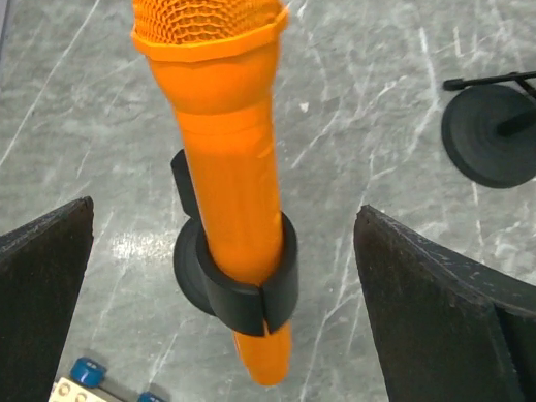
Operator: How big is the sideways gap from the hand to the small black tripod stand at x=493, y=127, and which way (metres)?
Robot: 0.268 m right
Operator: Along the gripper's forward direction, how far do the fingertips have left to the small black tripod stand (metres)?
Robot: 0.240 m
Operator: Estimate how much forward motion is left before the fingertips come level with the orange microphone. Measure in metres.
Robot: 0.027 m
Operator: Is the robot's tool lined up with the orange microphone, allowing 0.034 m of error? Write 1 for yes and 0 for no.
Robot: 0
